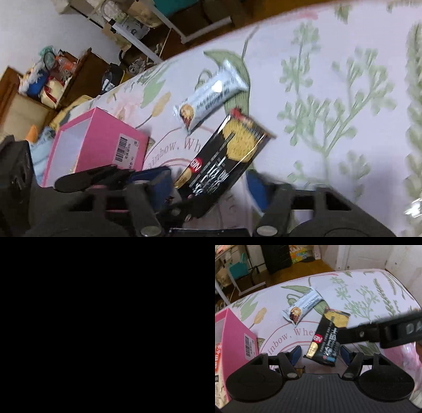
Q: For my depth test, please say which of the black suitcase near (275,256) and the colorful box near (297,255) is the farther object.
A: When the black suitcase near (275,256) and the colorful box near (297,255) are compared by camera distance, the farther is the colorful box.
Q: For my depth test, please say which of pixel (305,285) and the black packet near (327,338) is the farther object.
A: When pixel (305,285) and the black packet near (327,338) are compared by camera distance, the farther is pixel (305,285).
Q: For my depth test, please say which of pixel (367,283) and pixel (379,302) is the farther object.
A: When pixel (367,283) and pixel (379,302) are compared by camera distance, the farther is pixel (367,283).
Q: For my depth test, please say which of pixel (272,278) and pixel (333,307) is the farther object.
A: When pixel (272,278) and pixel (333,307) are compared by camera distance, the farther is pixel (272,278).
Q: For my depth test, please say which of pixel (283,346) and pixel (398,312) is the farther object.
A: When pixel (283,346) and pixel (398,312) are compared by camera distance, the farther is pixel (398,312).
